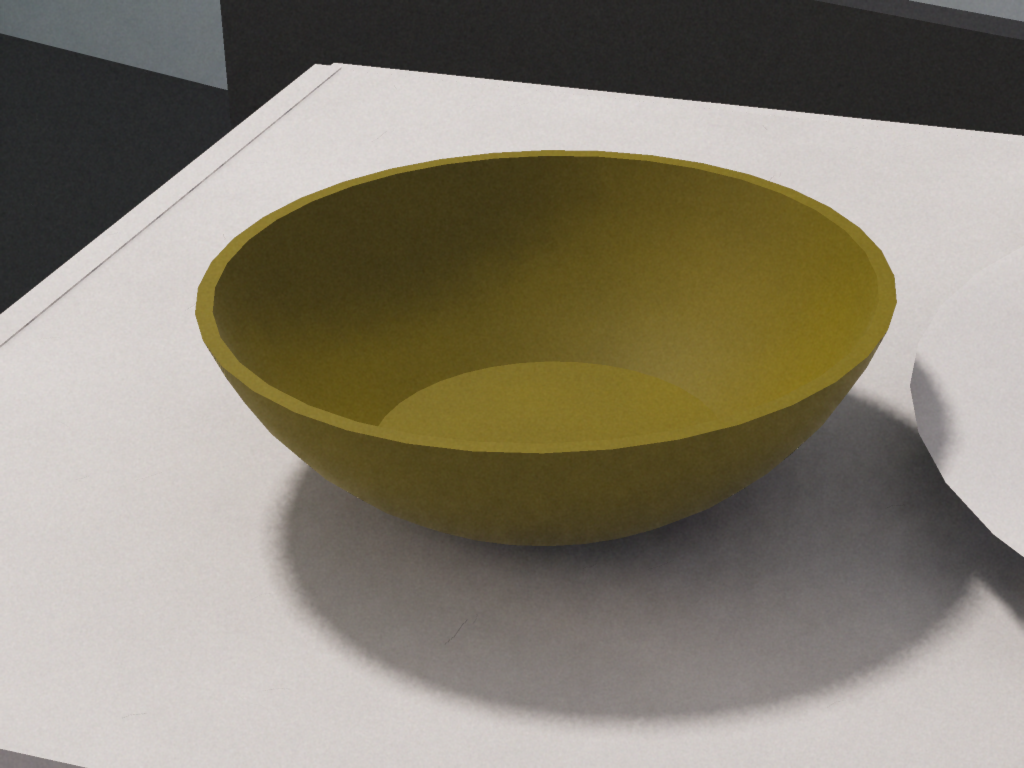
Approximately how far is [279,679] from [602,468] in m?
0.060

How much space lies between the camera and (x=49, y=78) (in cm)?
395.7

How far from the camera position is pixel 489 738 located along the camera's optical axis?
0.349 metres

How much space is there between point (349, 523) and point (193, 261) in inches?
4.60

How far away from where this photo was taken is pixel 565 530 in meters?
0.373

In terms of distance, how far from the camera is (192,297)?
486 mm

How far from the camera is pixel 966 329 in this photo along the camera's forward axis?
430 millimetres

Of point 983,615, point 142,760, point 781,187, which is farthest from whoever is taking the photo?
point 781,187

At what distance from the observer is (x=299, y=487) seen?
416mm

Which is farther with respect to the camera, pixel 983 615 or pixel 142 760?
pixel 983 615

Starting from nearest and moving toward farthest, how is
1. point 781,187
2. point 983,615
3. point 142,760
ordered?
point 142,760, point 983,615, point 781,187

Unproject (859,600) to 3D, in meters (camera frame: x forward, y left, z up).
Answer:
(0.379, -0.056, -0.035)

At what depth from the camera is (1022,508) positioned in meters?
0.375

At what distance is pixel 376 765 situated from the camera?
1.127 ft

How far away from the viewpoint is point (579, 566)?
390 mm

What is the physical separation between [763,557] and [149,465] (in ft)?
0.372

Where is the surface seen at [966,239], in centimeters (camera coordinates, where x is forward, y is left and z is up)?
(50.2, -9.7, 3.1)

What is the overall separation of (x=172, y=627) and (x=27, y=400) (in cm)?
8.8

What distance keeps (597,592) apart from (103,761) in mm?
86

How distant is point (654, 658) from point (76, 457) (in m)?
0.122

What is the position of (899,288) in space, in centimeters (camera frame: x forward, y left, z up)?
(48.1, -7.9, 2.0)

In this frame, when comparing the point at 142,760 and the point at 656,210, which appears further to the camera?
the point at 656,210
